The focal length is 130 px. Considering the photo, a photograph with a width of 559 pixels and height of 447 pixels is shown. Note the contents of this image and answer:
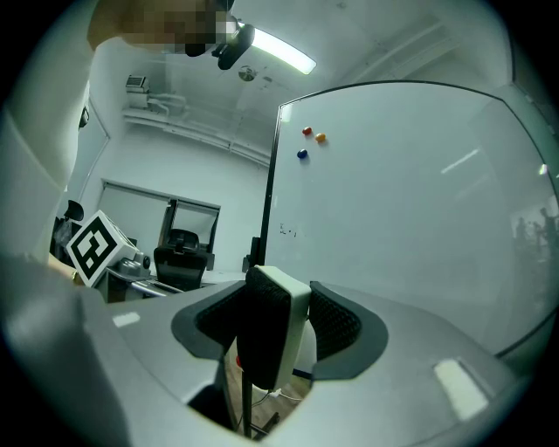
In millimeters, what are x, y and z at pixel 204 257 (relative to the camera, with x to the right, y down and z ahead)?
(-732, 361, 1167)

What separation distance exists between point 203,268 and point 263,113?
2603 millimetres

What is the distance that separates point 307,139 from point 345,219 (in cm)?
26.6

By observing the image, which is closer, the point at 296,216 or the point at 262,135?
the point at 296,216

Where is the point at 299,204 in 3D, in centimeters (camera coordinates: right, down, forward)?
(4.7, -3.7, 31.1)

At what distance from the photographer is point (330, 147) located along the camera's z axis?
0.309m

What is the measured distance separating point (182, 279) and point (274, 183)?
53.44 inches

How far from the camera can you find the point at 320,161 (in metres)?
0.314

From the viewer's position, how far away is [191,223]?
1957mm

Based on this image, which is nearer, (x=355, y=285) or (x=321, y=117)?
(x=355, y=285)

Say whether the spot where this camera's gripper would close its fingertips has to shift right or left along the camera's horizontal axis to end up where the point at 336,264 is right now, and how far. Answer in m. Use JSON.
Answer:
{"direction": "right", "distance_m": 0.118}

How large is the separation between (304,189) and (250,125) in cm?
264.5

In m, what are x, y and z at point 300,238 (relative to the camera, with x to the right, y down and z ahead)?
(0.045, 0.041, 0.288)

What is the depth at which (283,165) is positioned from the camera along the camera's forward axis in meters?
0.368

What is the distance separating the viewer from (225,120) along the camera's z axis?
1960 millimetres

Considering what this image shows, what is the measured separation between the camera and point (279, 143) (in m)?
0.404

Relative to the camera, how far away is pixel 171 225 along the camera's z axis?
1763mm

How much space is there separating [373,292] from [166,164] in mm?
2693

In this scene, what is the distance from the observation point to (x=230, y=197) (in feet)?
7.130

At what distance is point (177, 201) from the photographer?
6.025ft

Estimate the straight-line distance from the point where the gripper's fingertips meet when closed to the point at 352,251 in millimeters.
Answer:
191

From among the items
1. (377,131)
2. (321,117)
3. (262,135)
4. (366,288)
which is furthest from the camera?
(262,135)

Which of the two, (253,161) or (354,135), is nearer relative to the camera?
(354,135)

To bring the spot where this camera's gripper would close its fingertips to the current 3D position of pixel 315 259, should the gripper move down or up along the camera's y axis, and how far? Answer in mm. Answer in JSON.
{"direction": "down", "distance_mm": 28}

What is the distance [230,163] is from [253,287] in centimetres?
254.6

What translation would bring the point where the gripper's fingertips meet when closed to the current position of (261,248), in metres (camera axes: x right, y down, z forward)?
(-0.038, 0.018, 0.219)

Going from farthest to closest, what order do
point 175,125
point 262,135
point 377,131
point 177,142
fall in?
point 262,135 > point 177,142 > point 175,125 > point 377,131
